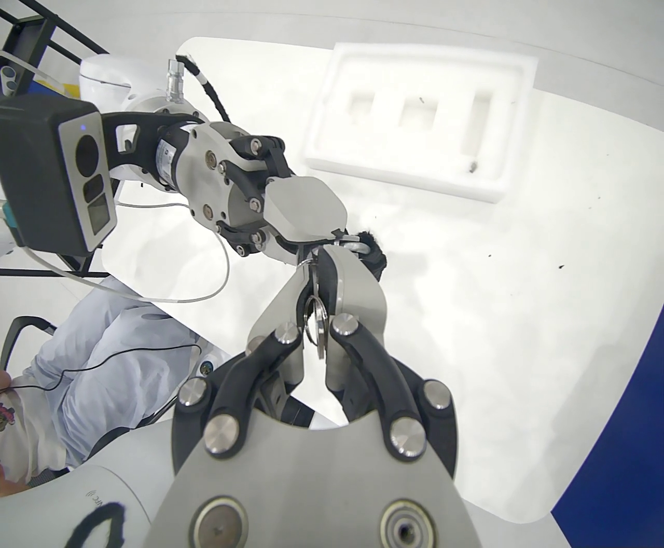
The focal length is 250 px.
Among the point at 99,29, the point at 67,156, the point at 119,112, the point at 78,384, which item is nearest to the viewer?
the point at 67,156

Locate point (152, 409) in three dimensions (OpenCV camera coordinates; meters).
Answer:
(-0.493, 0.416, 0.670)

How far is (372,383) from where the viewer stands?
67 mm

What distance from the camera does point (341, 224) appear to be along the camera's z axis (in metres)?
0.15

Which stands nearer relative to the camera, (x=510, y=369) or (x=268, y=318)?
(x=268, y=318)

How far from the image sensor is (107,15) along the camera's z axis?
5.089 ft

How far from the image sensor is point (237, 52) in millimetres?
494

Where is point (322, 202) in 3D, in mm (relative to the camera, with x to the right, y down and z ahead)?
(-3, -38, 155)

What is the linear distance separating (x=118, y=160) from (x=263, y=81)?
42.2 cm

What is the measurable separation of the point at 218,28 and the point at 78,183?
5.673ft

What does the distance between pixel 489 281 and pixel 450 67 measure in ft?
1.05

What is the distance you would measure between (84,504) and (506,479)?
0.55 m

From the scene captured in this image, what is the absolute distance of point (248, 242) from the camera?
17.4 cm

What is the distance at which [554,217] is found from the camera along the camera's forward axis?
13.02 inches

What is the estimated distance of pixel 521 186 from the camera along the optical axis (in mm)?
346

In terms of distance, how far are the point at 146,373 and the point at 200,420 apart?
0.80m

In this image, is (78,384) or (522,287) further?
(78,384)

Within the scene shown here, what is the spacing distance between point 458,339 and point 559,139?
327mm

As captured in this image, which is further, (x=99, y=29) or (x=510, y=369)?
(x=99, y=29)

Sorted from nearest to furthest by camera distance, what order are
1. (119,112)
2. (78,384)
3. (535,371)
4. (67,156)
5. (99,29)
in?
(67,156), (119,112), (535,371), (78,384), (99,29)

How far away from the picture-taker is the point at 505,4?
34.41 inches

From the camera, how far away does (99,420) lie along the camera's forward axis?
2.095 ft

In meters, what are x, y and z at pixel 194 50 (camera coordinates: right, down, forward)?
(-0.300, -0.483, 0.530)
